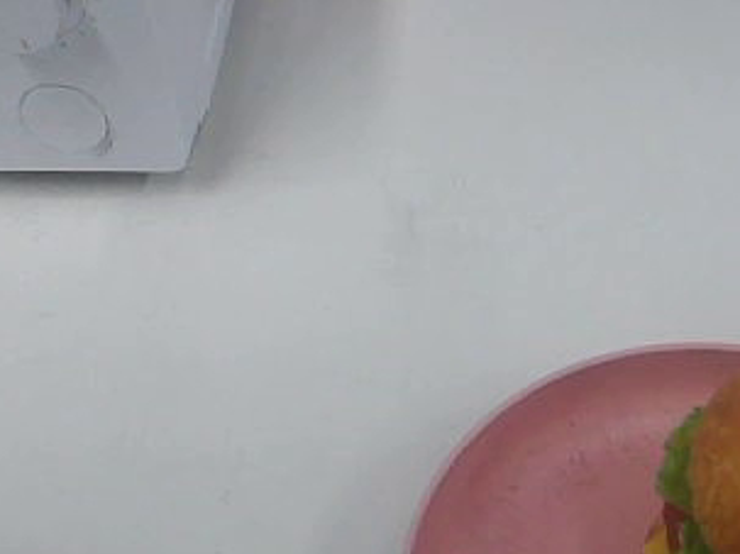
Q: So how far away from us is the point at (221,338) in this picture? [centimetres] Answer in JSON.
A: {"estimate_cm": 49}
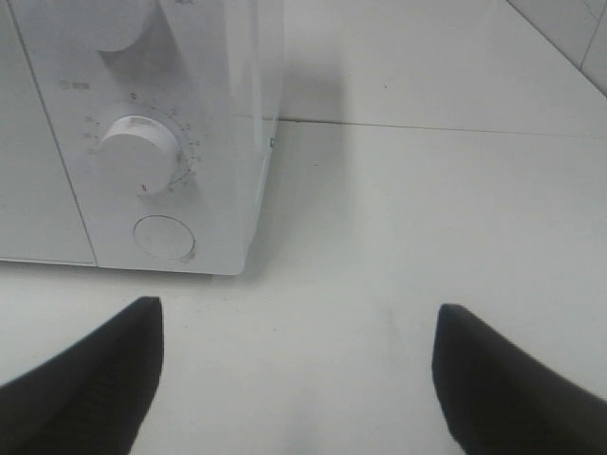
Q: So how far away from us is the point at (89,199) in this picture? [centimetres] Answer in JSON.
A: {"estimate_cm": 26}
